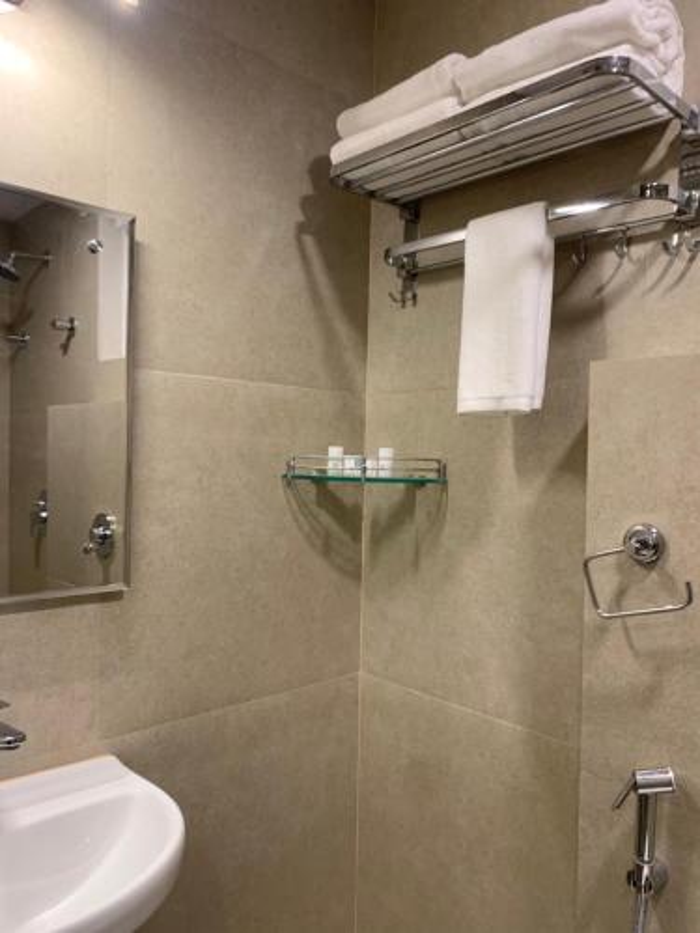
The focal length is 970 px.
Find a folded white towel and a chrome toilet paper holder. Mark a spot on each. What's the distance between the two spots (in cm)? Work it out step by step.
Folded white towel: pixel (506, 312), depth ≈ 147.4 cm
Chrome toilet paper holder: pixel (641, 555), depth ≈ 137.7 cm
Difference across the image ≈ 39.9 cm
Depth difference = 147.4 − 137.7 = 9.7 cm
Straight-line distance = √(difference across the image² + depth difference²) = √(39.9² + 9.7²) = 41.1 cm
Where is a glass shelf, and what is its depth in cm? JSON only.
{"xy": [368, 471], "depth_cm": 172.3}
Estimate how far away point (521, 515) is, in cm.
159.8
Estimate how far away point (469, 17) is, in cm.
167.5
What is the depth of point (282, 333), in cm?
171.7
